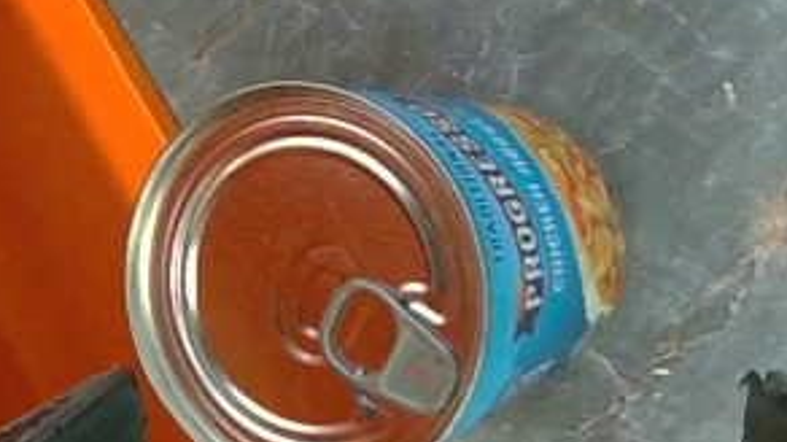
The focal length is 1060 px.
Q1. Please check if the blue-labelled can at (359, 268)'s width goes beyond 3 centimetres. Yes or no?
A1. yes

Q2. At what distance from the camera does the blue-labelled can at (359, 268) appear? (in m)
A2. 0.212

